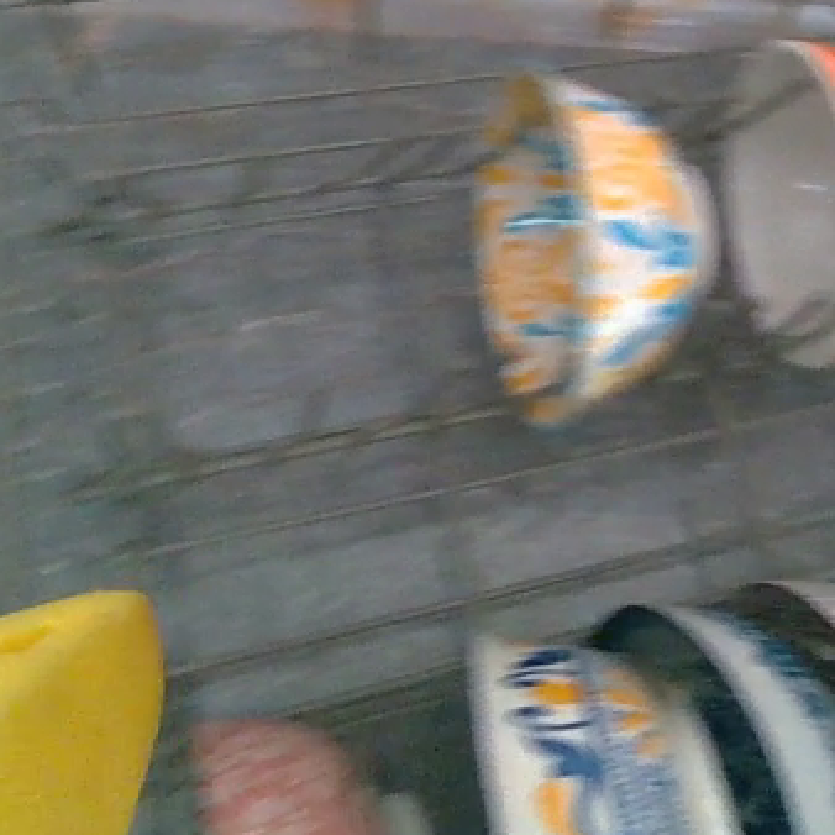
Question: Which direction, right or left, takes the gripper closer to the pinkish bowl located at (275, 799)?
[A] left
[B] right
Answer: A

Question: After the gripper moves 0.055 m in its pointing direction, are the fingertips short of the point level with the blue-and-white bowl located at (571, 754)?
[A] Yes
[B] No
Answer: A

Question: left or right: which way does the pinkish bowl located at (275, 799) go to reach the blue-and-white bowl located at (571, 754)?
[A] left
[B] right
Answer: B

